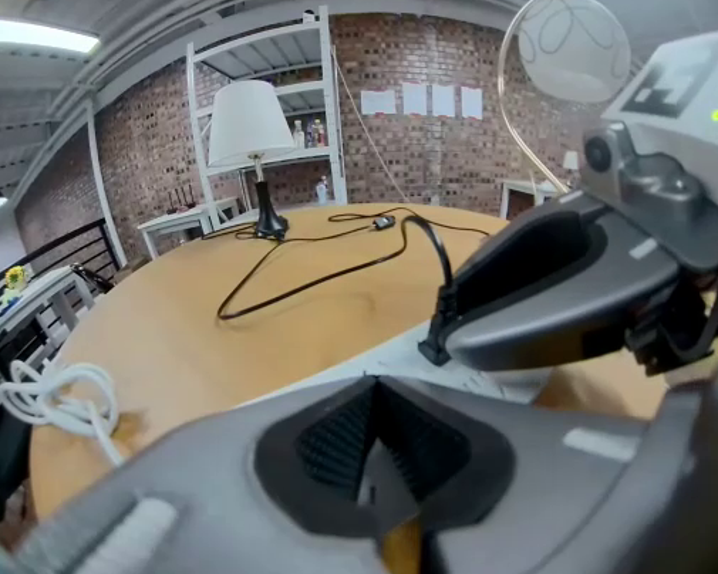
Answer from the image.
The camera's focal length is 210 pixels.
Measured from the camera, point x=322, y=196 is 139.0 centimetres away.
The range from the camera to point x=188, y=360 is 16.2 centimetres.
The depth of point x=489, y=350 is 7.4 centimetres.
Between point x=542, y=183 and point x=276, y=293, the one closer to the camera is point x=276, y=293.
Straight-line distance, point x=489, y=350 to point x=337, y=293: 18.7 centimetres.
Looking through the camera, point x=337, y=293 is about 24.4 centimetres away.
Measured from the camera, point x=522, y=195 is 162.4 centimetres away.
